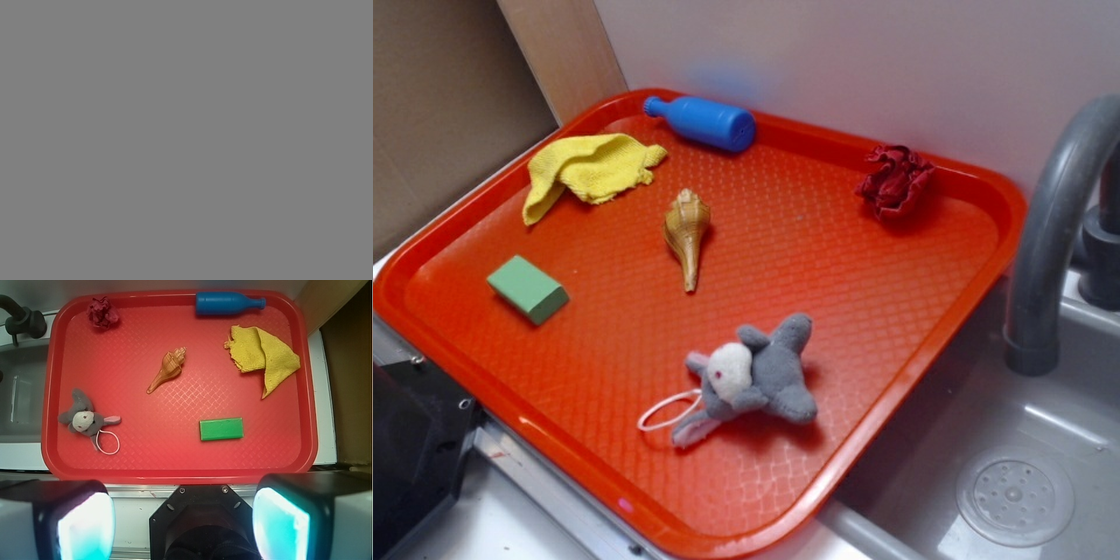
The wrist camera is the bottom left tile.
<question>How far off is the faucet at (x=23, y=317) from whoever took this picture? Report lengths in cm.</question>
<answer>28.7 cm</answer>
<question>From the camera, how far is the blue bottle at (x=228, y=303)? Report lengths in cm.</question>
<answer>28.1 cm</answer>
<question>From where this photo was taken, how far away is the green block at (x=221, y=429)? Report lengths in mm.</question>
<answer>277 mm</answer>
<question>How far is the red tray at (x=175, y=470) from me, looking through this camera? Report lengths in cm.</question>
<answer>28.2 cm</answer>
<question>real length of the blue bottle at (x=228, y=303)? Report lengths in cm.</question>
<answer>10.7 cm</answer>
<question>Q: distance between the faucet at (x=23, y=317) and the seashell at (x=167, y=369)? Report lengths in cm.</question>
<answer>25.8 cm</answer>
